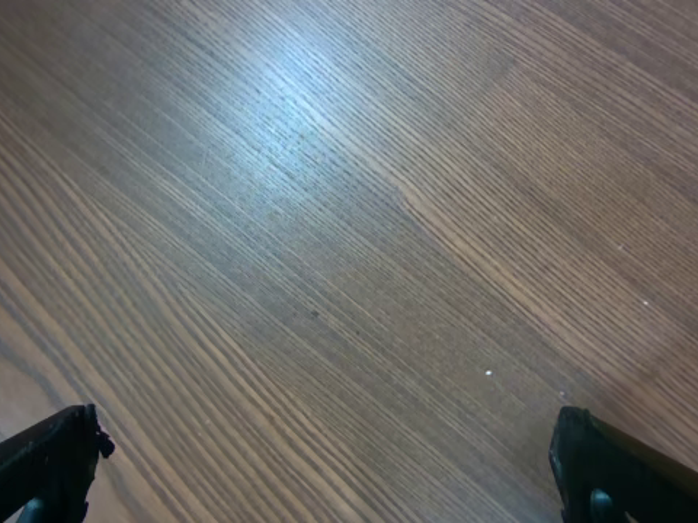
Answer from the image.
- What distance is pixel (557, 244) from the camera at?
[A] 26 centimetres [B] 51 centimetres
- A
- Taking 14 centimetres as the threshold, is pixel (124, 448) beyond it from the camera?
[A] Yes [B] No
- A
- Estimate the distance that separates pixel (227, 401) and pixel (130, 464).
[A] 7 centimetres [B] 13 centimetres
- A
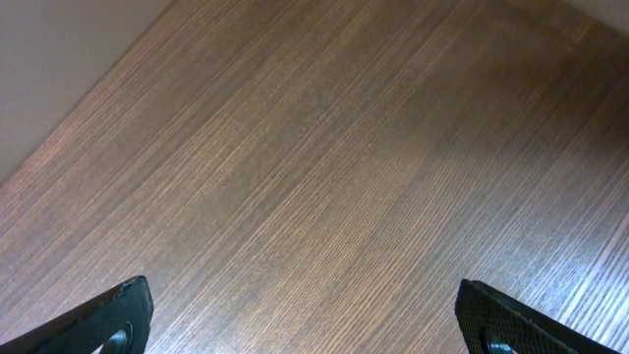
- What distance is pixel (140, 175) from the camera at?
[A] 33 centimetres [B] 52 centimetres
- A
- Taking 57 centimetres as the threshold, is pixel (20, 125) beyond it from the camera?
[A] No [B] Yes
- A
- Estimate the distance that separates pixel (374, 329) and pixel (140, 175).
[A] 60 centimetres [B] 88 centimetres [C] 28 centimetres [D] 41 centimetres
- C
